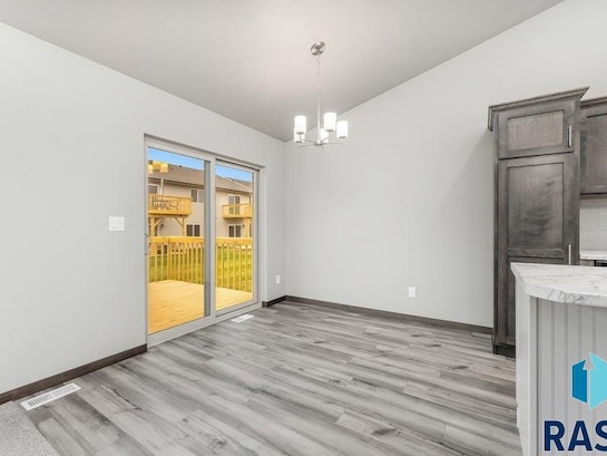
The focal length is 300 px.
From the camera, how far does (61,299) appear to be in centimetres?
225

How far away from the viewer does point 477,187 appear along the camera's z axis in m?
3.41

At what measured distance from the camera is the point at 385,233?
3.96m

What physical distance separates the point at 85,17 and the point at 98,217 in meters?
1.50

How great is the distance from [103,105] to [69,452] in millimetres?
2515

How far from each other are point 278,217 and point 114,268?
2540 millimetres

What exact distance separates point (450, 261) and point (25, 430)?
397 centimetres

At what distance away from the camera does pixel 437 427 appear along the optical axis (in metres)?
1.84

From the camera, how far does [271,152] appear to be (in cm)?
455

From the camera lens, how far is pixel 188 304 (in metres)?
3.92

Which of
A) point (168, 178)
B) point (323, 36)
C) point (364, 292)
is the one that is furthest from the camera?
point (364, 292)

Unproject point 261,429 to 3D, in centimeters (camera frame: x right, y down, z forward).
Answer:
(-26, 121, 178)

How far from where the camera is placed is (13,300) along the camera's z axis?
79.2 inches

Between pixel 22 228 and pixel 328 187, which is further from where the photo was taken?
pixel 328 187

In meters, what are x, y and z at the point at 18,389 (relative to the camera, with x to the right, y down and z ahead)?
(-2.03, 1.15, 2.02)

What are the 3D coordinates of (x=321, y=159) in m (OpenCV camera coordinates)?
(0.25, -1.01, 4.45)

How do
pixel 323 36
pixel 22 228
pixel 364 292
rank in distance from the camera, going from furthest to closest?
pixel 364 292 → pixel 323 36 → pixel 22 228

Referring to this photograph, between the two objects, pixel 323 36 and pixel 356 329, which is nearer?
pixel 323 36

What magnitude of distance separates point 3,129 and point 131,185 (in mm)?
939

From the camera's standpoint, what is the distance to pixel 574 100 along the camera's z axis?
258cm

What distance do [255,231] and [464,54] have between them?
341 centimetres

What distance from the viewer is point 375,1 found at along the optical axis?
8.25 feet

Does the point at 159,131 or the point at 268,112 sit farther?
the point at 268,112
